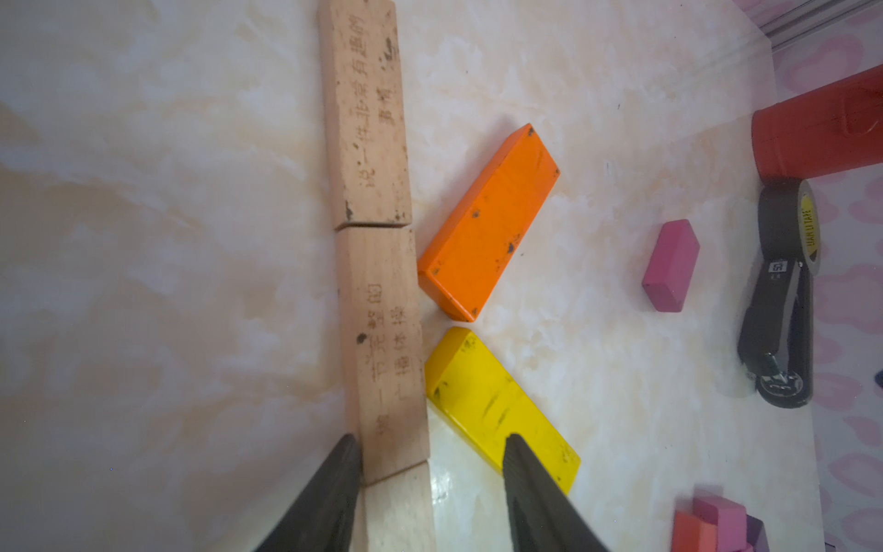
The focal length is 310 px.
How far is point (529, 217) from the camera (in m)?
0.139
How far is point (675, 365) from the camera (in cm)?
23.4
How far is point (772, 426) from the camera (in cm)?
34.5
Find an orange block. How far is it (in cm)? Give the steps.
Pixel: (691, 531)
Opposite edges: (673, 531), (716, 531)
Size in the image = 716 − 673 = 43 px
True size ≈ 3.0 cm
Distance = focal length × true size ÷ size in the image = 310 × 3.0 ÷ 43 = 21.6 cm
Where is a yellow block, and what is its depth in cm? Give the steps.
Pixel: (473, 389)
Opposite edges: (472, 444), (526, 395)
Size in the image = √((526 − 472)² + (444 − 395)²) = 73 px
True size ≈ 3.0 cm
Distance = focal length × true size ÷ size in the image = 310 × 3.0 ÷ 73 = 12.7 cm
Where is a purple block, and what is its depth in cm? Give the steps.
Pixel: (667, 277)
Opposite edges: (657, 310), (684, 219)
Size in the image = √((684 − 657)² + (310 − 219)²) = 95 px
True size ≈ 6.6 cm
Distance = focal length × true size ÷ size in the image = 310 × 6.6 ÷ 95 = 21.5 cm
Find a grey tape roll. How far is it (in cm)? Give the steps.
Pixel: (786, 205)
Opposite edges: (786, 180), (790, 258)
Size in the image = √((790 − 786)² + (258 − 180)²) = 78 px
True size ≈ 8.4 cm
Distance = focal length × true size ÷ size in the image = 310 × 8.4 ÷ 78 = 33.4 cm
